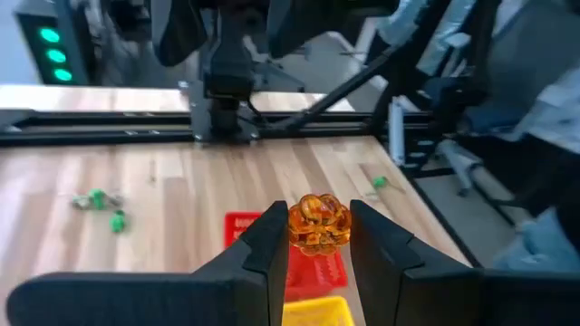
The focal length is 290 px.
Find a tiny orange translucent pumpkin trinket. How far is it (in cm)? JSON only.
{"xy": [319, 216], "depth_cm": 10.6}
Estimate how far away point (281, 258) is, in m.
0.08
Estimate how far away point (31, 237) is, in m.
0.38
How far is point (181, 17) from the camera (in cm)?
14.8
